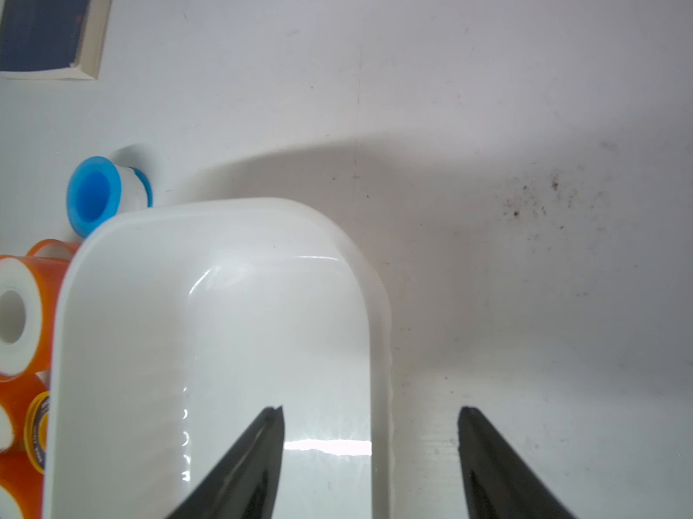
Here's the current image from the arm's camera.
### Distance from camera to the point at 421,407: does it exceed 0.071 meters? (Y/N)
Y

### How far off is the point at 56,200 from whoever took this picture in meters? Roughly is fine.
0.26 meters

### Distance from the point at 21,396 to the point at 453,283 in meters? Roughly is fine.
0.31 meters

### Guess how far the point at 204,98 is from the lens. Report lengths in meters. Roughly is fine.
0.21 meters

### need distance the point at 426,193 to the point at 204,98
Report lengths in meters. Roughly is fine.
0.17 meters

